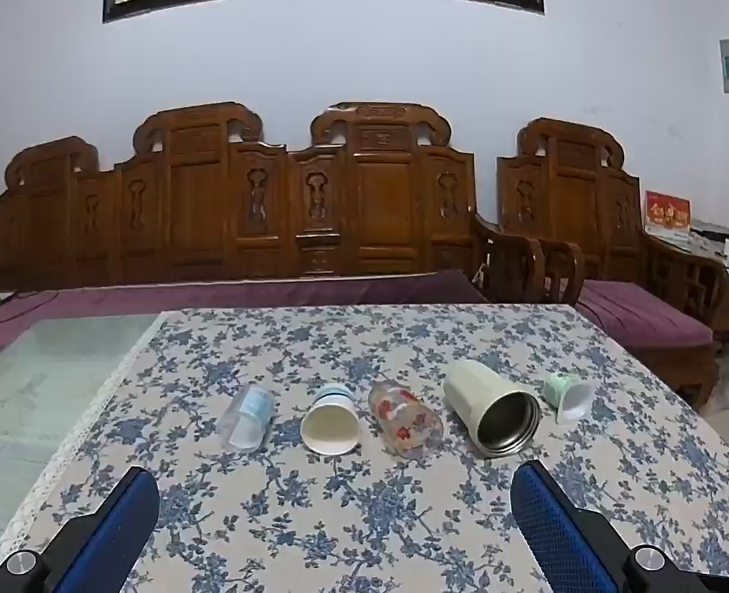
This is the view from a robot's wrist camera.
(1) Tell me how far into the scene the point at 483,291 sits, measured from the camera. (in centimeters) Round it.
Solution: 148 centimeters
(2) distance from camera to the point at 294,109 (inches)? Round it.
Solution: 62 inches
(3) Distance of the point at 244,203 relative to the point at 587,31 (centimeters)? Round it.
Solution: 168 centimeters
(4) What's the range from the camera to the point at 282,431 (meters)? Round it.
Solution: 0.55 meters
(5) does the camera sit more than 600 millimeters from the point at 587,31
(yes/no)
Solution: yes
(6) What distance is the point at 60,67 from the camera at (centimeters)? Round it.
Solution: 139 centimeters
